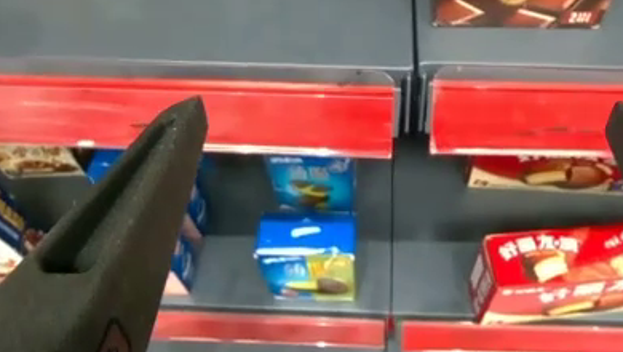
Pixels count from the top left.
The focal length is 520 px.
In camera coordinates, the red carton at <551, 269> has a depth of 49.5 cm.
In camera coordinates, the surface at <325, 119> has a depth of 27.2 cm.
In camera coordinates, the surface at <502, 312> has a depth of 54.0 cm.
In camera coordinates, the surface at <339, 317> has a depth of 60.3 cm.
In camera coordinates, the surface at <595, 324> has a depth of 56.3 cm.
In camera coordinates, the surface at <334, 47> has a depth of 27.3 cm.
